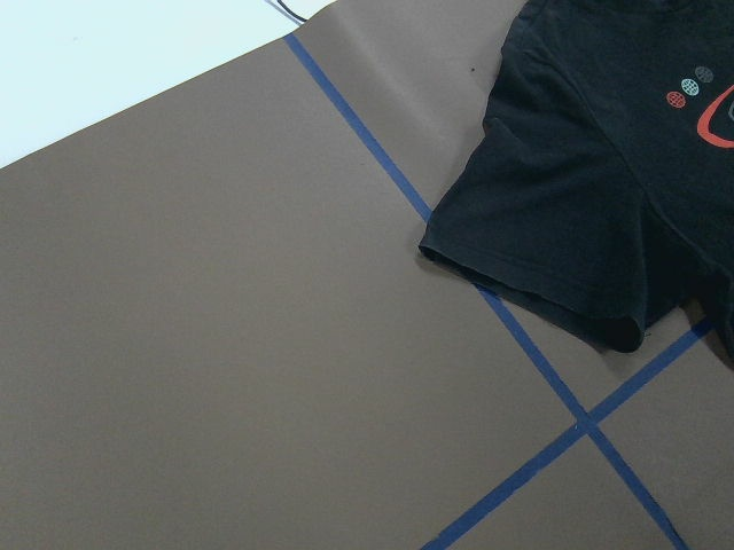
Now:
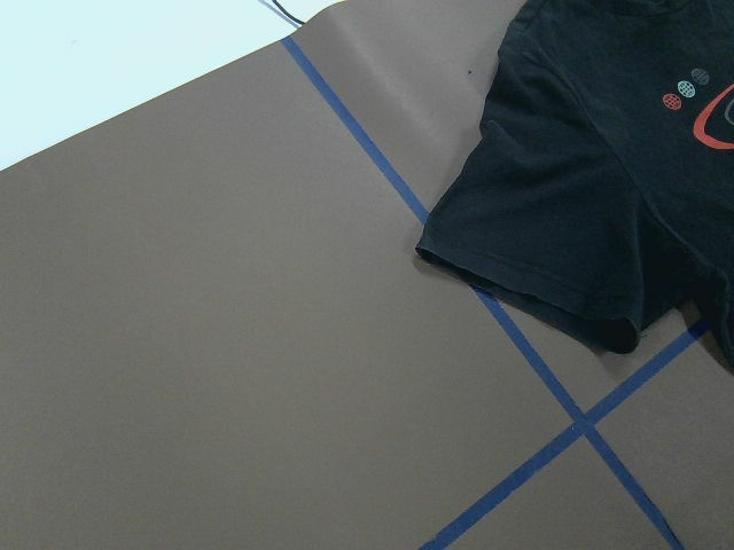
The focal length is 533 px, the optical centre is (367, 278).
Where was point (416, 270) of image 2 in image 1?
[419, 269]
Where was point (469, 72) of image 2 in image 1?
[472, 70]
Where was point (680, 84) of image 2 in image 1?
[684, 82]
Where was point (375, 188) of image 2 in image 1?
[378, 186]
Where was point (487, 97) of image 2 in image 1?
[491, 95]
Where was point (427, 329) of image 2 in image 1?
[430, 327]
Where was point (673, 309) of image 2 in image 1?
[677, 308]
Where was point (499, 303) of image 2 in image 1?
[502, 301]
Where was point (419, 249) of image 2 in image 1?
[421, 247]
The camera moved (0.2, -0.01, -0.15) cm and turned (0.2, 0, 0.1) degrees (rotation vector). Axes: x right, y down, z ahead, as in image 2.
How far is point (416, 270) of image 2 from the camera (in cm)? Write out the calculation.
Same point in image 1: (419, 269)
Lens distortion: small
Without the rotation = (419, 269) rotated by (-0.2, 0, -0.1) degrees = (419, 271)
Shift in x = 419 − 416 = 3 px, too small to triangulate
Depth by eye ≈ 40.9 cm
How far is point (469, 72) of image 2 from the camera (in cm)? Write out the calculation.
Same point in image 1: (472, 70)
Lens distortion: small
Without the rotation = (472, 70) rotated by (-0.2, 0, -0.1) degrees = (471, 72)
Shift in x = 471 − 469 = 2 px, too small to triangulate
Depth by eye ≈ 47.5 cm
